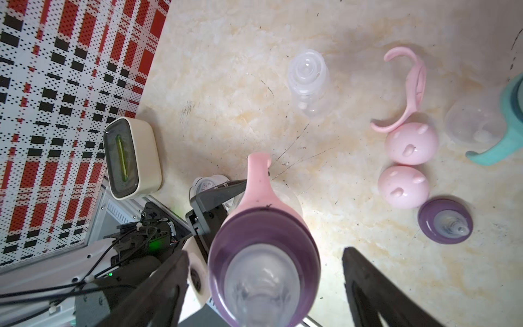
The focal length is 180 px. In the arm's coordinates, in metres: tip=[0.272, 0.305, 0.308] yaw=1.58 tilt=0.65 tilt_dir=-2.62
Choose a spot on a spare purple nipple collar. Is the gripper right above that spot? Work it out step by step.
Spare purple nipple collar: pixel (444, 224)
Where the gripper would land: (316, 201)
Offset right in the image ≈ 0.191 m
Offset up in the image ≈ -0.021 m
Image right, in the arm's axes = (cos(yaw), sin(yaw)) = (cos(1.58), sin(1.58)) = (-0.009, 1.000)
Image up, in the arm's axes = (-sin(yaw), cos(yaw)) = (-1.000, -0.009)
Move = offset right * image right + offset up * image up = 0.191 * (-0.009, 1.000) + (-0.021) * (-1.000, -0.009) = (0.019, 0.191) m
New position = tip + move = (0.272, 0.305) + (0.019, 0.191) = (0.291, 0.496) m
Distance to move = sqrt(0.019^2 + 0.191^2) = 0.192 m
Lined up (within 0.02 m)? 0.192 >= 0.02, so no
